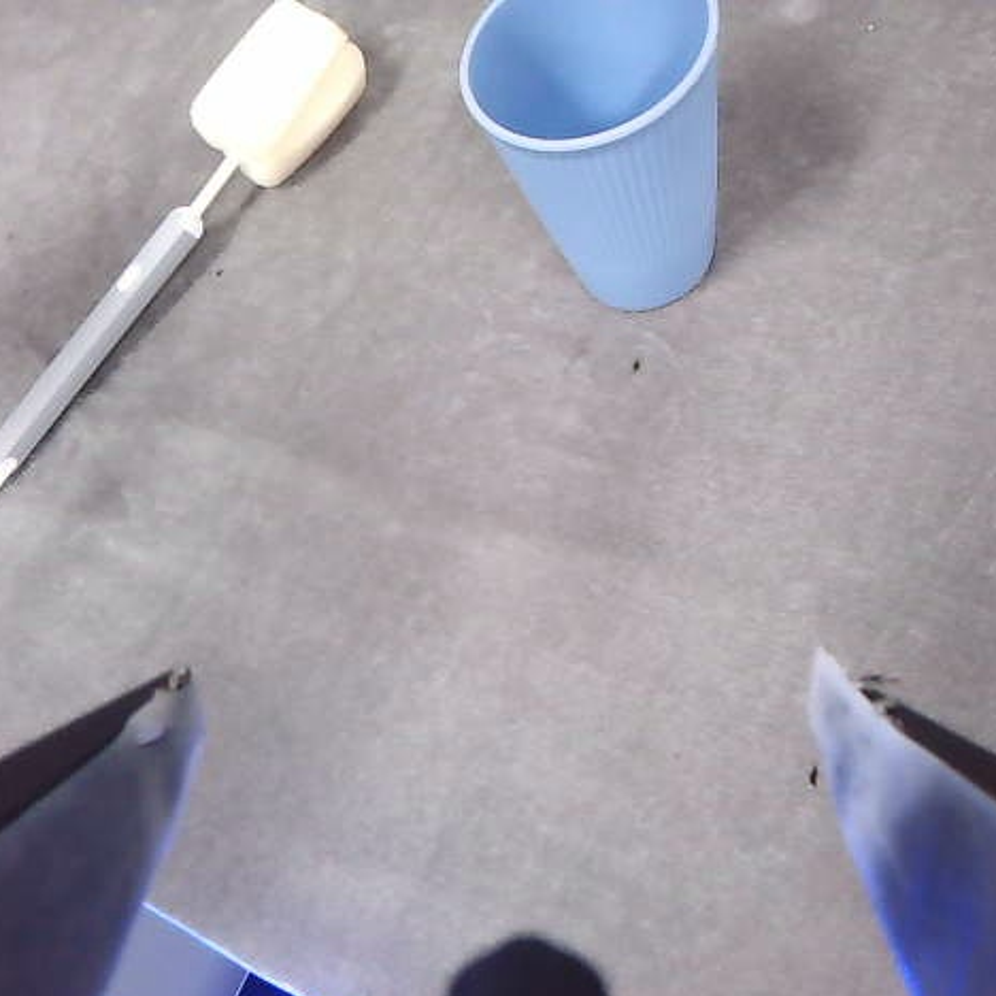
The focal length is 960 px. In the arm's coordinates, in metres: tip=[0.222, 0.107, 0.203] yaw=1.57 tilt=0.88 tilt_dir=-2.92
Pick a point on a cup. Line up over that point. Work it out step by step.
Cup: pixel (599, 150)
Where the gripper would land: (667, 872)
Offset right in the picture ≈ 0.005 m (measured parallel to the ground, though from here the point appears left of the landing spot)
Offset up in the picture ≈ 0.189 m
Picture right, in the arm's axes = (cos(yaw), sin(yaw)) = (cos(1.57), sin(1.57)) = (0.001, 1.000)
Picture up, in the arm's axes = (-sin(yaw), cos(yaw)) = (-1.000, 0.001)
Move = offset right · picture right + offset up · picture up = 0.005 · (0.001, 1.000) + 0.189 · (-1.000, 0.001) = (-0.189, 0.005) m
Goal = tip + move = (0.222, 0.107) + (-0.189, 0.005) = (0.033, 0.112) m
Distance to move = √((-0.189)² + 0.005²) = 0.189 m
Already lined up (within 0.02 m)? 0.189 ≥ 0.02, so no
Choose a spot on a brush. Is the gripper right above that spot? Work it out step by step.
Brush: pixel (167, 254)
Where the gripper would land: (667, 872)
Offset right in the picture ≈ -0.218 m
Offset up in the picture ≈ 0.283 m
Picture right, in the arm's axes = (cos(yaw), sin(yaw)) = (cos(1.57), sin(1.57)) = (0.001, 1.000)
Picture up, in the arm's axes = (-sin(yaw), cos(yaw)) = (-1.000, 0.001)
Move = offset right · picture right + offset up · picture up = -0.218 · (0.001, 1.000) + 0.283 · (-1.000, 0.001) = (-0.283, -0.218) m
Goal = tip + move = (0.222, 0.107) + (-0.283, -0.218) = (-0.061, -0.111) m
Distance to move = √((-0.283)² + (-0.218)²) = 0.357 m
Lined up (within 0.02 m)? 0.357 ≥ 0.02, so no
